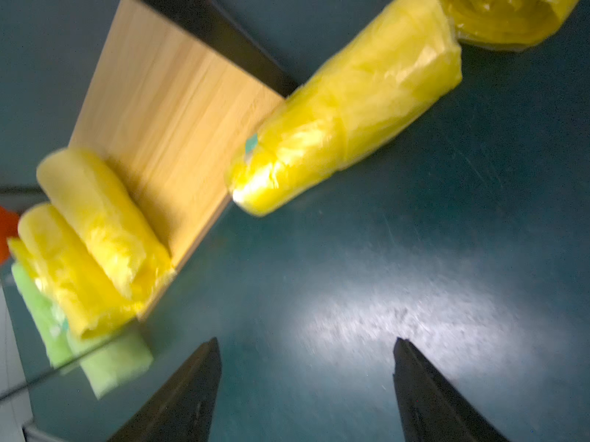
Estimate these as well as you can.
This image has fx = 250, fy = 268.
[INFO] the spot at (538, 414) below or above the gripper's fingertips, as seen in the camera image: Below.
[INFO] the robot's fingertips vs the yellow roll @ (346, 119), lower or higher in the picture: Lower.
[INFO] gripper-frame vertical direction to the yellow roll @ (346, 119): Up.
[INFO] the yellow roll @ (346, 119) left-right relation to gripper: Right.
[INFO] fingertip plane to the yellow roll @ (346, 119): 3.0 inches.
